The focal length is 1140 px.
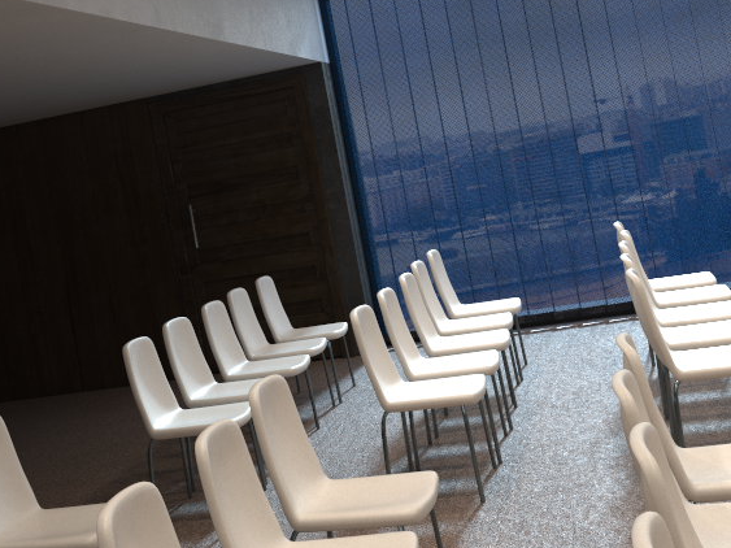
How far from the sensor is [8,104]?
8121 mm

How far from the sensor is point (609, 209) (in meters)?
9.29

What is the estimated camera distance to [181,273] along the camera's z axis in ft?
32.2

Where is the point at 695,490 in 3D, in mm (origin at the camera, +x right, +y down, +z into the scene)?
(963, 624, 3568)

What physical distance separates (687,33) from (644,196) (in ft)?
4.32

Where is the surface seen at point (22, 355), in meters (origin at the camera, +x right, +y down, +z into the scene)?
(-3.09, 0.74, 10.20)

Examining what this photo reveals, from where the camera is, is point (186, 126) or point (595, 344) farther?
point (186, 126)

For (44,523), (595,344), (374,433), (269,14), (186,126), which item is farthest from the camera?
(186,126)

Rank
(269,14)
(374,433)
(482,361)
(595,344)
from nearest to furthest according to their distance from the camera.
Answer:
(482,361) < (374,433) < (269,14) < (595,344)

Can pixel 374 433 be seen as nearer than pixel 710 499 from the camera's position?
No

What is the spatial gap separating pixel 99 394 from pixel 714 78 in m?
5.69

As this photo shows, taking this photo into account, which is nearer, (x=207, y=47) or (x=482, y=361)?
(x=482, y=361)

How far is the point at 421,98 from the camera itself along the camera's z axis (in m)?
9.44

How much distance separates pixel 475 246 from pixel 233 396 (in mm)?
3817

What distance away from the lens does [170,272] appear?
981 cm

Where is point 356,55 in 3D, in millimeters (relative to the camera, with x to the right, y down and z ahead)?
(-71, -1838, 9471)

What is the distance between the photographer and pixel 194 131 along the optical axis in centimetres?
967

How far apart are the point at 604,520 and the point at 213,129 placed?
225 inches

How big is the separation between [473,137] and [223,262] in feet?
7.75

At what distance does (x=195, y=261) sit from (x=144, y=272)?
1.54ft

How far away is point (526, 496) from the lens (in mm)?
5296

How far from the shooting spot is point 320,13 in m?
9.57

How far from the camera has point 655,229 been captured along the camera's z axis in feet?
30.3
